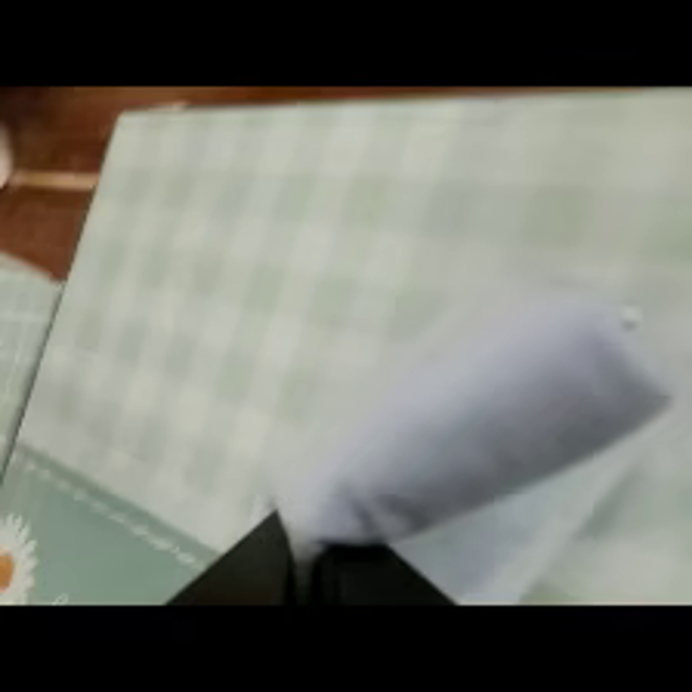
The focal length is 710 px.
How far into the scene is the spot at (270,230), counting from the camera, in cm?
I'd say 60.8 centimetres.
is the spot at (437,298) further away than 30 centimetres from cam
yes
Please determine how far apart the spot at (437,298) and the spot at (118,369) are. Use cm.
Close to 35.6 centimetres.
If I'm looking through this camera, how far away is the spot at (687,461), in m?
About 0.378 metres from the camera.
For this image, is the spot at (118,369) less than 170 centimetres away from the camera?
yes
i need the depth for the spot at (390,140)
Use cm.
Close to 54.6 centimetres.
